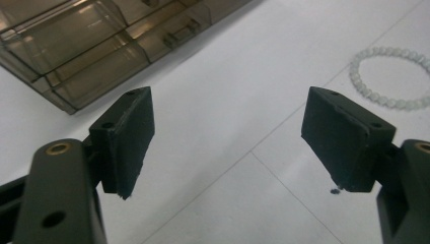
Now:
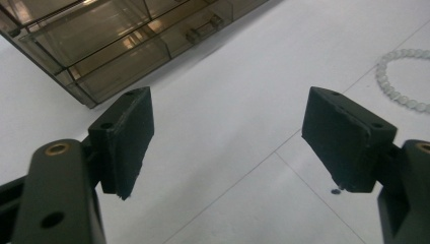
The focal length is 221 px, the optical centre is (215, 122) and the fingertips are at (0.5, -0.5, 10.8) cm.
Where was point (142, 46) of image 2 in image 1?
[120, 51]
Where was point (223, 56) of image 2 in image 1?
[202, 59]
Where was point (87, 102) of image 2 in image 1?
[66, 108]
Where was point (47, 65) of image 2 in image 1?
[22, 73]
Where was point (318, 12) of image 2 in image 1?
[295, 13]
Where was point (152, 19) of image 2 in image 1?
[128, 25]
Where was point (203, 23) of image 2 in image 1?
[180, 28]
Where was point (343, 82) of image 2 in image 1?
[318, 81]
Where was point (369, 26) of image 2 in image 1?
[343, 26]
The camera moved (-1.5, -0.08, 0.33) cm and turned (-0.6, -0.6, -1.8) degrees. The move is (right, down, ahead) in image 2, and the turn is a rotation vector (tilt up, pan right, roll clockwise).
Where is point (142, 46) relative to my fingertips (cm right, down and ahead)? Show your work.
Same point in image 1: (120, 51)
Lens distortion: small
Without the rotation = (120, 51) rotated by (0.6, 0.6, 1.8) degrees = (125, 46)
Shift in x = 125 - 142 = -17 px
Pixels from centre = 125 - 215 = -90 px
Depth = (focal length * move right - pixels from centre * move ahead) / shift = (221 * (-1.5) - (-90) * 0.33) / (-17) = (-331.5 - (-29.7)) / (-17) = -301.8 / (-17) = 17.8 cm
Right of the camera = (x - centre x) * depth / focal length = (142 - 215) * 17.8 / 221 = -5.9 cm
Down from the camera = (y - centre y) * depth / focal length = (46 - 122) * 17.8 / 221 = -6.1 cm
Offset = (right, down, depth) - fingertips = (-5.9, -6.1, 17.8) - (0.5, -0.5, 10.8) = (-6.4, -5.6, 7.0) cm
Between the fingers? no
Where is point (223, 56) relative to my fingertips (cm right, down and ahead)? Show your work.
Same point in image 1: (202, 59)
Lens distortion: small
Without the rotation = (202, 59) rotated by (0.6, 0.6, 1.8) degrees = (206, 56)
Shift in x = 206 - 223 = -17 px
Pixels from centre = 206 - 215 = -9 px
Depth = (focal length * move right - pixels from centre * move ahead) / shift = (221 * (-1.5) - (-9) * 0.33) / (-17) = (-331.5 - (-2.97)) / (-17) = -328.53 / (-17) = 19.3 cm
Right of the camera = (x - centre x) * depth / focal length = (223 - 215) * 19.3 / 221 = 0.7 cm
Down from the camera = (y - centre y) * depth / focal length = (56 - 122) * 19.3 / 221 = -5.8 cm
Offset = (right, down, depth) - fingertips = (0.7, -5.8, 19.3) - (0.5, -0.5, 10.8) = (0.2, -5.3, 8.5) cm
Between the fingers? no
